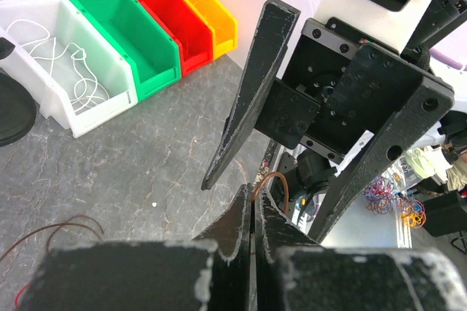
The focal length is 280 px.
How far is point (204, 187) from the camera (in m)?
0.183
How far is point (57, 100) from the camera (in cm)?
36.2
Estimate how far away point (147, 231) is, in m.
0.425
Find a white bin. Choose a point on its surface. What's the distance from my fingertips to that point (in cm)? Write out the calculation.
Where the fingertips would meet: pixel (252, 190), depth: about 14.9 cm
White bin: pixel (85, 104), depth: about 42.2 cm
Ahead = object depth - fingertip depth = 42.2 - 14.9 = 27.3 cm
Right of the fingertips: about -25.6 cm
Down from the fingertips: about -9.3 cm
Straight-line distance = sqrt(ahead^2 + right^2 + down^2) = sqrt(27.3^2 + (-25.6)^2 + (-9.3)^2) = 38.6 cm
